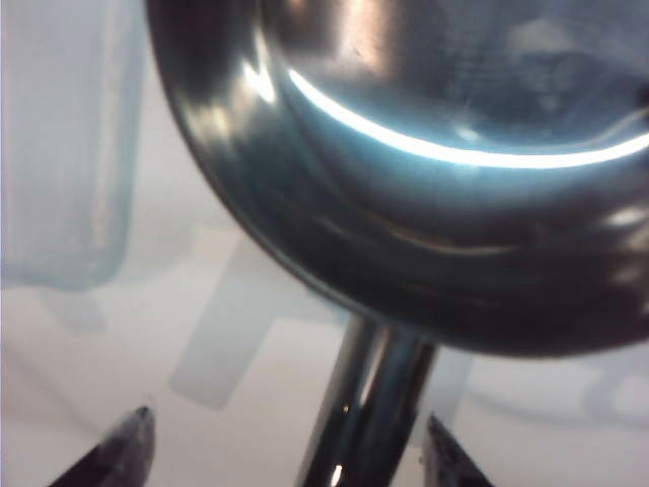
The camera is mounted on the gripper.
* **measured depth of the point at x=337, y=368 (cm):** 17.2
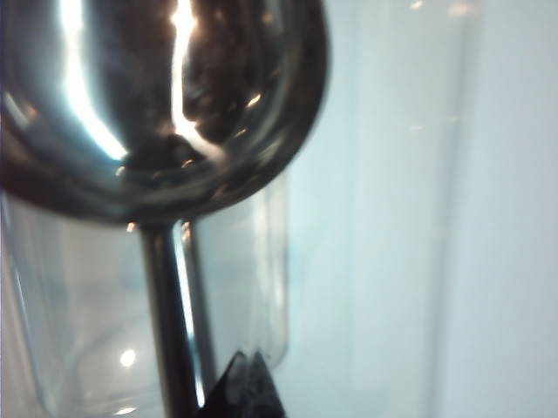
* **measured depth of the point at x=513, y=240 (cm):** 25.7
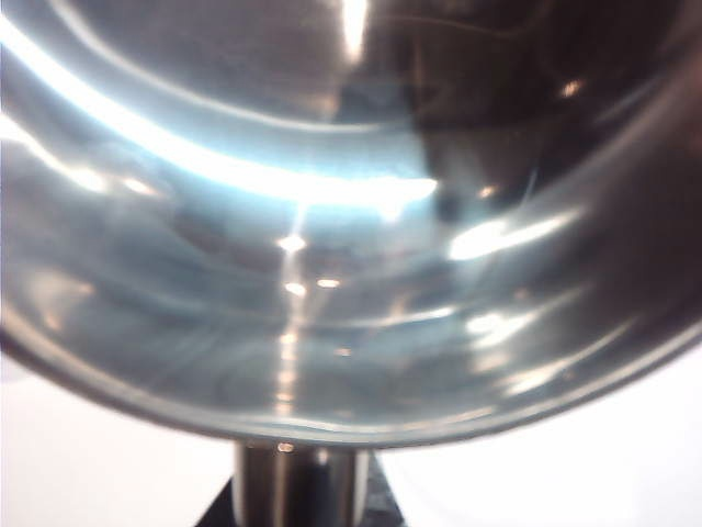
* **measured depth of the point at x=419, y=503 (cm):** 24.5
